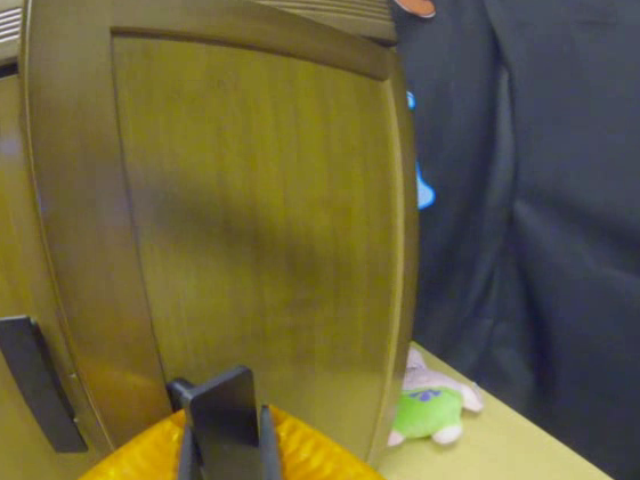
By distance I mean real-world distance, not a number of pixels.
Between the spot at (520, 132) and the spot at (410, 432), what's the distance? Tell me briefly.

About 90.4cm, straight-line.

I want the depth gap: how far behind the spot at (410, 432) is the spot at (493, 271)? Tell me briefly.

51.3cm more distance.

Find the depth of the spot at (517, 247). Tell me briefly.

Estimated at 99.2cm.

